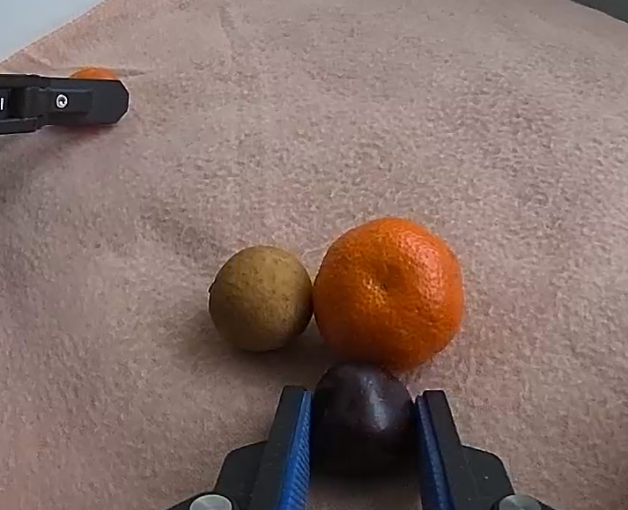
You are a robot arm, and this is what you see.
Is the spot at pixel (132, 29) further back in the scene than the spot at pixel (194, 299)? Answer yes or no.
Yes.

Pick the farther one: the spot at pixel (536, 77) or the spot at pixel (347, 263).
The spot at pixel (536, 77).

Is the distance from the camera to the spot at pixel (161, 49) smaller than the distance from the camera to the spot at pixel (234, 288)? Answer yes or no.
No.

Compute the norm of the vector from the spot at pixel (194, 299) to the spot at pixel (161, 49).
15.9 centimeters.

